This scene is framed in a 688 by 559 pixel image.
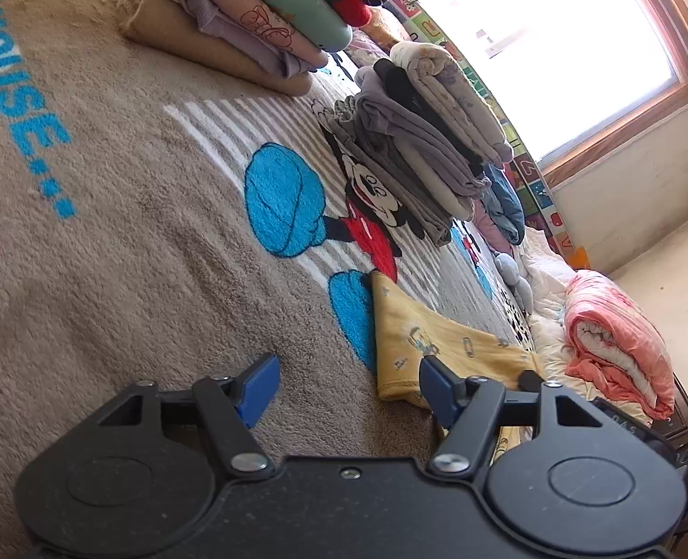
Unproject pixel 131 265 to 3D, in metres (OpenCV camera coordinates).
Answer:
(-0.088, -0.006, 0.122)

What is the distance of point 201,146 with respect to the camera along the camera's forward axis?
0.19 metres

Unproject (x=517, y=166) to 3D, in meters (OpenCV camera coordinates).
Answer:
(0.902, -0.592, 1.557)

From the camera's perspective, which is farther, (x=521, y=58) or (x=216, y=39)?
(x=521, y=58)

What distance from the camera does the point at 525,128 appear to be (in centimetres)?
157.6

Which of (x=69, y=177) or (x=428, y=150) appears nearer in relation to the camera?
(x=69, y=177)

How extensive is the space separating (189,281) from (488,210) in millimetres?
1338

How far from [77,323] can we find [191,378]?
5.0 cm

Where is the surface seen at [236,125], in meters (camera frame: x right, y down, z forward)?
(-0.083, -0.118, 0.236)

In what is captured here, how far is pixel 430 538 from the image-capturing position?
41 millimetres

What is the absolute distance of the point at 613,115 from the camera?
1.34 meters

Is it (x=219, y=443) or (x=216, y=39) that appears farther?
(x=216, y=39)

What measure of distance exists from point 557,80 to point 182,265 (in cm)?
206.4

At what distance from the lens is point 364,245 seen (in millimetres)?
302

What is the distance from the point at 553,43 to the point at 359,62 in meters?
1.20

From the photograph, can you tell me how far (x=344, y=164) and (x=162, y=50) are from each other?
23.8 cm

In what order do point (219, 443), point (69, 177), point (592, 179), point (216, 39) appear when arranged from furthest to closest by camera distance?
point (592, 179) > point (216, 39) > point (69, 177) > point (219, 443)

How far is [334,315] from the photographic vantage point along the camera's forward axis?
0.22 metres

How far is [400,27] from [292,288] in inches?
60.18

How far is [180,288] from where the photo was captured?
0.14 m

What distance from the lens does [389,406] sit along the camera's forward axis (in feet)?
0.70

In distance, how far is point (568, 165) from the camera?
150.9cm

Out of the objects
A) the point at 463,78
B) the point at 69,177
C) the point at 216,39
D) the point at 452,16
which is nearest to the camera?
the point at 69,177
